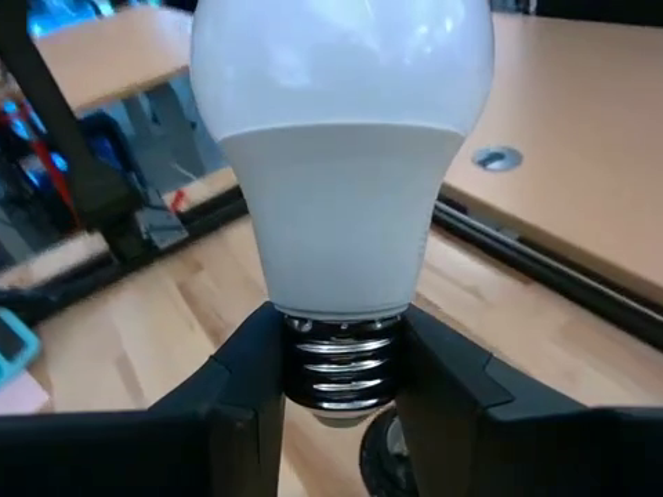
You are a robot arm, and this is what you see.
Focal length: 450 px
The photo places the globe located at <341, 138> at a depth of 73 millimetres.
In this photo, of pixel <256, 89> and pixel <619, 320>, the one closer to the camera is pixel <256, 89>.
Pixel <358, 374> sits 89 millimetres from the camera.
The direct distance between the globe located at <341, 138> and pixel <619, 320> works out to 505 millimetres.
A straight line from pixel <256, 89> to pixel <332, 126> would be 14 millimetres long.
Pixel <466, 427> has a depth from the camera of 64 millimetres.
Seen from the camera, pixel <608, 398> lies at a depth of 416 millimetres.
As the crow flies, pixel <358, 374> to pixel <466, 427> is 29 millimetres.
